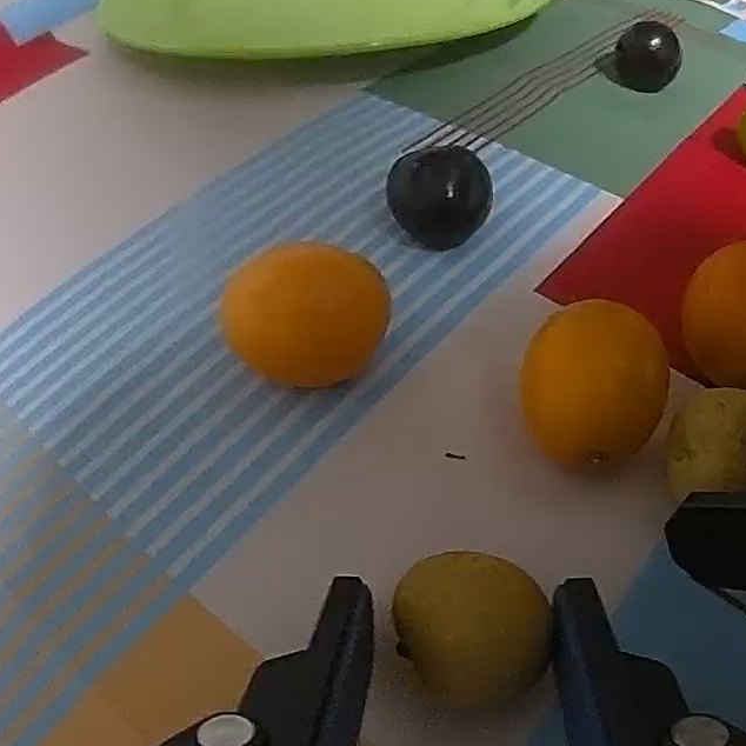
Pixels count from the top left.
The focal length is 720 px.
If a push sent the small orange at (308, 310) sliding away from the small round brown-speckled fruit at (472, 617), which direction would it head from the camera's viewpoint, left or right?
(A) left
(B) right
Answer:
A
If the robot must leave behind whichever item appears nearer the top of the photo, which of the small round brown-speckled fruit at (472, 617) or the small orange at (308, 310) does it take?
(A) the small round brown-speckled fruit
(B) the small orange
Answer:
A
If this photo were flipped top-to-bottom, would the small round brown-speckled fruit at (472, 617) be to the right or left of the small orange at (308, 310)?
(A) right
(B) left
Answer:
A
